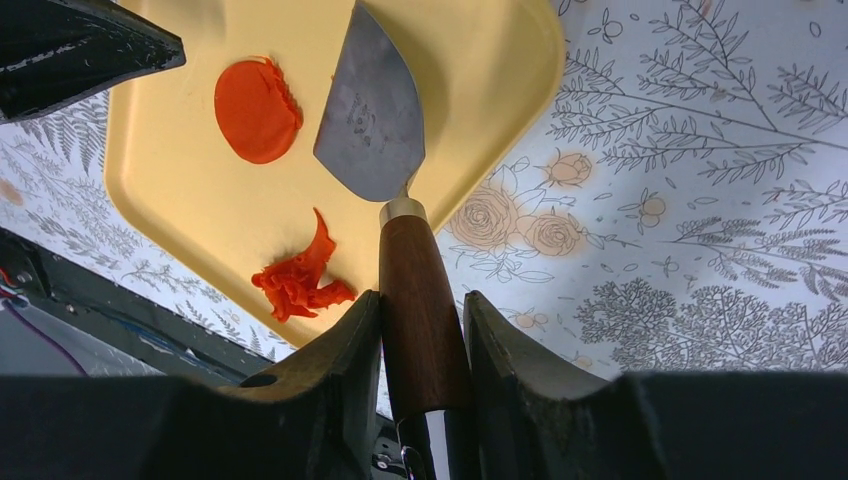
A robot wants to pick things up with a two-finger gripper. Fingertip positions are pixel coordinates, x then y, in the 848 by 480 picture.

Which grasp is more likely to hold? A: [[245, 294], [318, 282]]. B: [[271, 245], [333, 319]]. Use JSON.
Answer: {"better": "B", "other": "finger_hits_object"}

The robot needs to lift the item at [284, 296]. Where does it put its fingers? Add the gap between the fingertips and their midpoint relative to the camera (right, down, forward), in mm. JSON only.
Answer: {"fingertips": [[269, 250], [329, 321]], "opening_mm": 71, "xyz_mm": [-97, 32, 328]}

